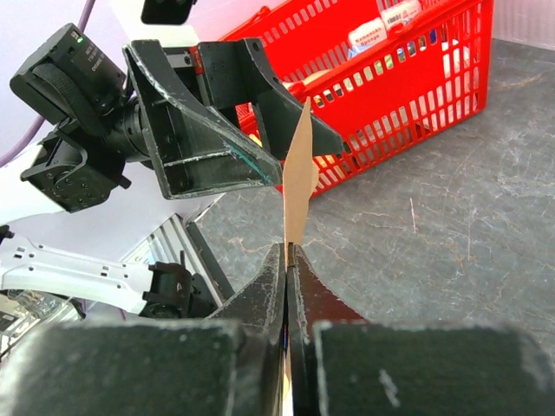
### Tell me: the point at [260, 73] or the point at [206, 141], which is nearer the camera? Tell me briefly.
Pretty sure it's the point at [206, 141].

### Would you say the point at [467, 204] lies more than 300 millimetres from where the camera is? Yes or no?
Yes.

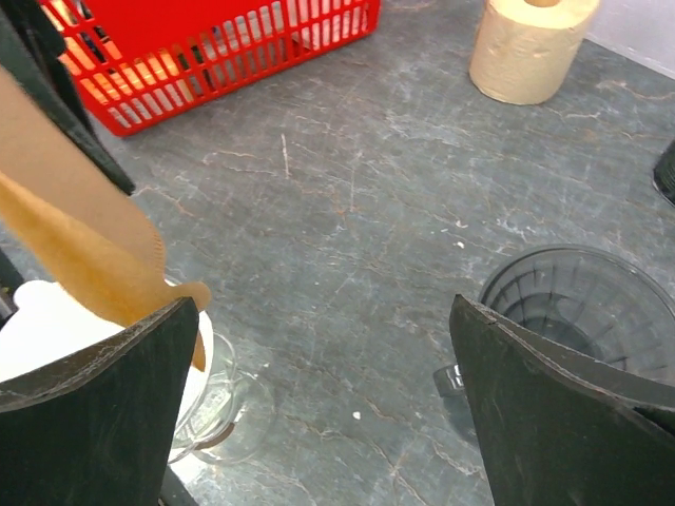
### Tell me: the point at [622, 47] or the point at [367, 399], which is nearer the camera? Tell me briefly.
Pretty sure it's the point at [367, 399].

### Would you say the point at [278, 298] lies more than 1100 millimetres from where the camera is? Yes or no?
No.

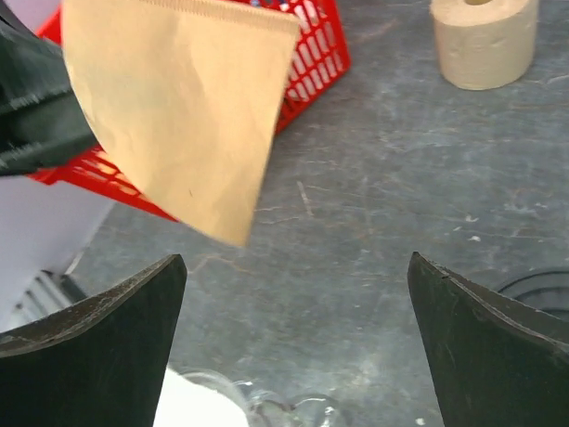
### Tell me: the point at [273, 39] or the point at [295, 394], which is nearer the camera? Tell me briefly.
Pretty sure it's the point at [273, 39].

### Would you say the point at [55, 299] lies more than 1300 millimetres from where the camera is? Yes or no?
No.

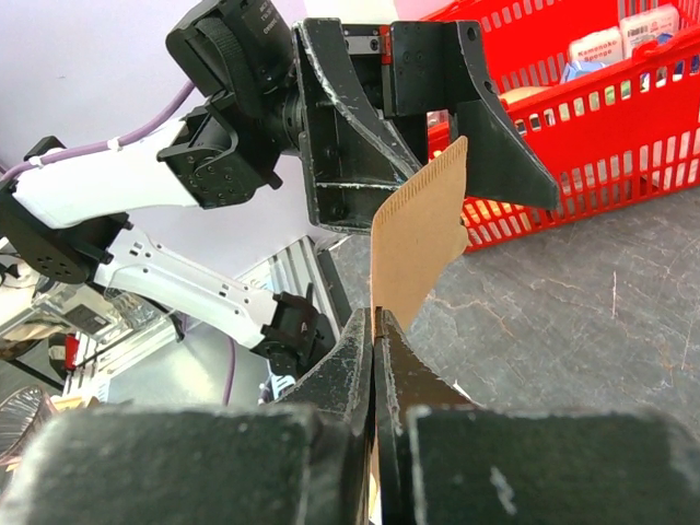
### Tell me: the point at [521, 203] or the point at [578, 133], which is nearer the camera? Tell me briefly.
Pretty sure it's the point at [521, 203].

### Would you say the point at [266, 488] lies more than 14 millimetres from where the camera is? Yes or no?
Yes.

